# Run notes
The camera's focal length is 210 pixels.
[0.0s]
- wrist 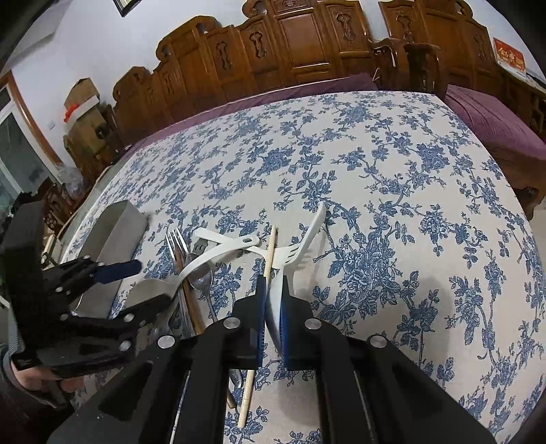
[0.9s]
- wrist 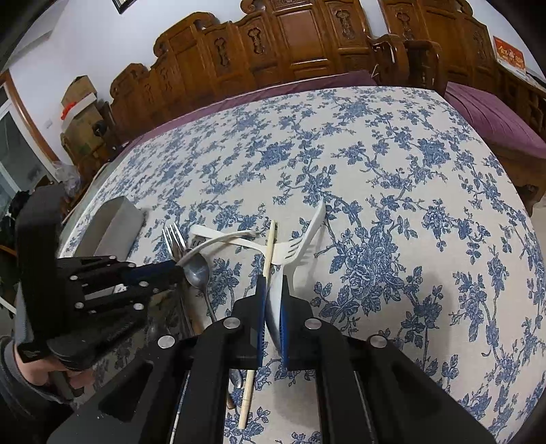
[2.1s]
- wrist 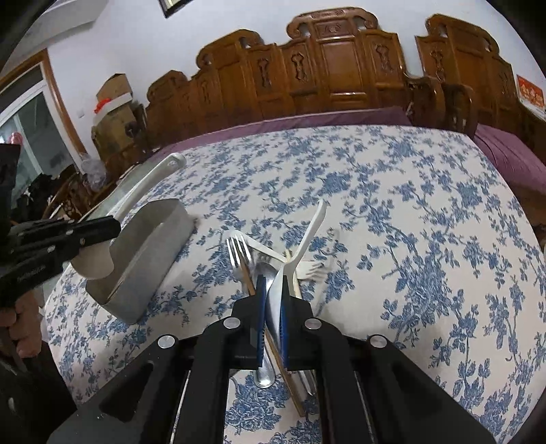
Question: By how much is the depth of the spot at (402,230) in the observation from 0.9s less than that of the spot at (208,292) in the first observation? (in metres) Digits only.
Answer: 0.035

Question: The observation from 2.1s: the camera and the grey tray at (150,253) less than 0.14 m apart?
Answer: no

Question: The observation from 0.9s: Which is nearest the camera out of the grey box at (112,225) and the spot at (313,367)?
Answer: spot at (313,367)

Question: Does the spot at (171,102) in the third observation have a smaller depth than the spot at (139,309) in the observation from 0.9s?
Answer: no

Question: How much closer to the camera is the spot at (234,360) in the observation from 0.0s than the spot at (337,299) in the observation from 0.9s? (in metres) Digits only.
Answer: 0.089

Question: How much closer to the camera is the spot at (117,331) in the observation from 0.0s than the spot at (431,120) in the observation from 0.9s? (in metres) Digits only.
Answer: 0.135

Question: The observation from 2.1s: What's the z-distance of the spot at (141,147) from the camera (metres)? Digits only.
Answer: 1.590

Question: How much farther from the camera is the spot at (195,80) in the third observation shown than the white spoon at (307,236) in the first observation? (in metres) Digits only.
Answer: 1.003

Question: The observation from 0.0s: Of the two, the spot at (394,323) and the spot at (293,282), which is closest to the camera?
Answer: spot at (394,323)

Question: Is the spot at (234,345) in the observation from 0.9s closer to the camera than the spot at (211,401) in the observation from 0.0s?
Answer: no

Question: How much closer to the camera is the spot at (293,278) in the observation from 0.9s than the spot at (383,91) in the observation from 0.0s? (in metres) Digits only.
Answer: 0.195

